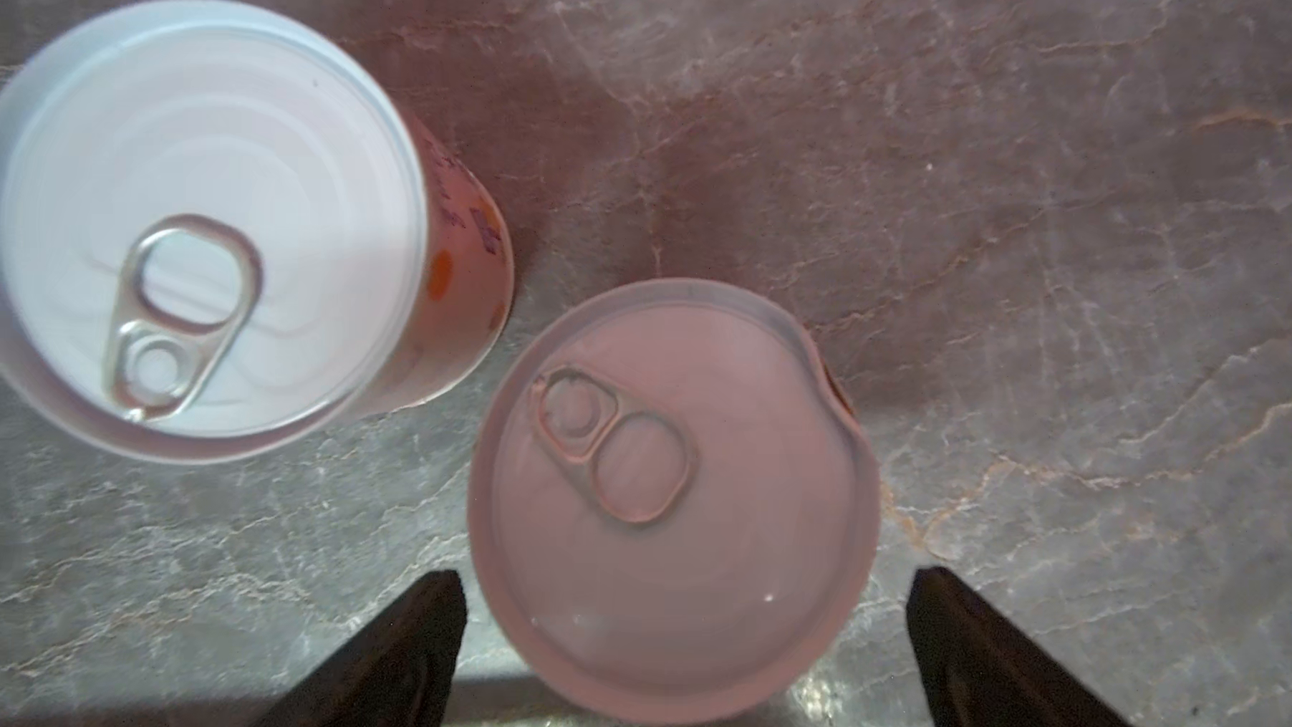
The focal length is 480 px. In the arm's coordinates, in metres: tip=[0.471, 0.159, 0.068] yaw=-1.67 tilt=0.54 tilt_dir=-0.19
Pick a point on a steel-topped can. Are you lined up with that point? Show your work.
Steel-topped can: pixel (260, 272)
Where the gripper would land: (681, 600)
Error right in the picture ~ -0.076 m
Error up in the picture ~ 0.058 m
Picture right, in the arm's axes = (cos(yaw), sin(yaw)) = (cos(-1.67), sin(-1.67)) = (-0.099, -0.995)
Picture up, in the arm's axes = (-sin(yaw), cos(yaw)) = (0.995, -0.099)
Move = error right * picture right + error up * picture up = -0.076 * (-0.099, -0.995) + 0.058 * (0.995, -0.099) = (0.065, 0.070) m
New position = tip + move = (0.471, 0.159) + (0.065, 0.070) = (0.536, 0.229) m
Length of the move = sqrt(0.065**2 + 0.070**2) = 0.096 m
Lined up (within 0.02 m)? 0.096 >= 0.02, so no
